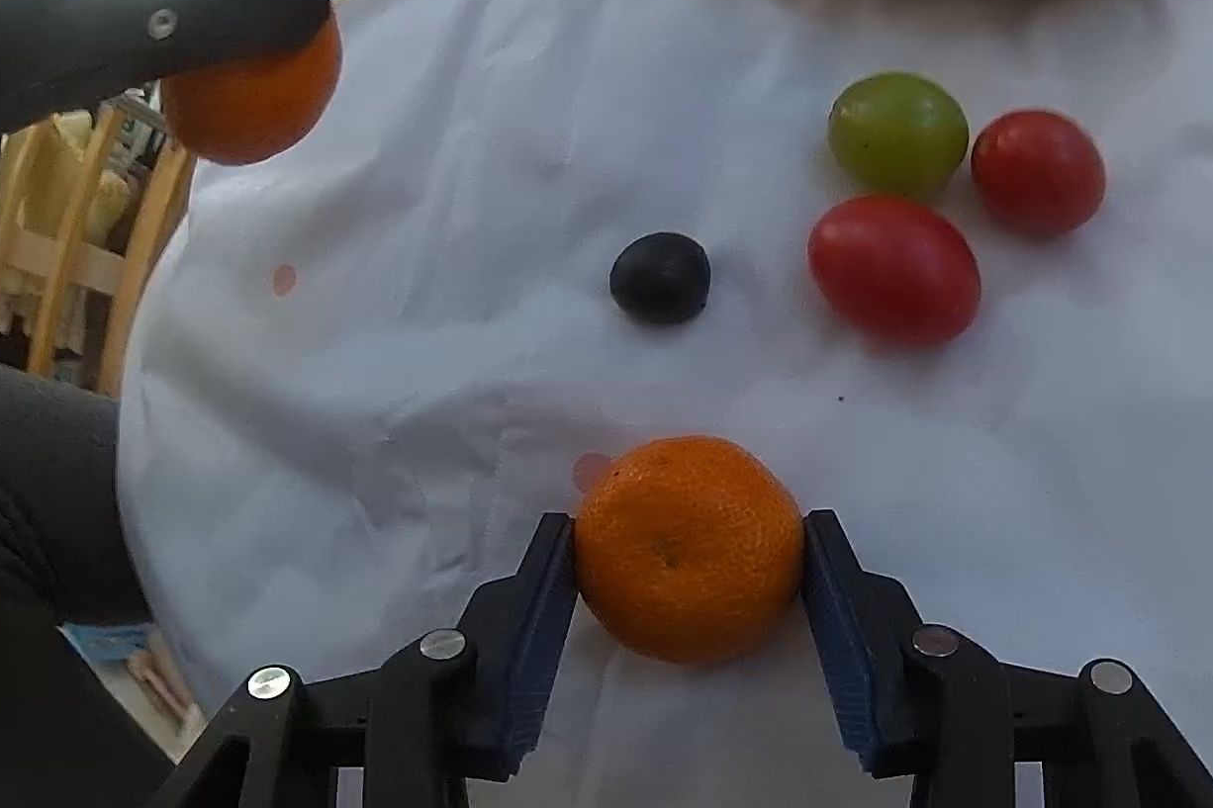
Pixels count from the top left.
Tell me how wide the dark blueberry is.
2.5 centimeters
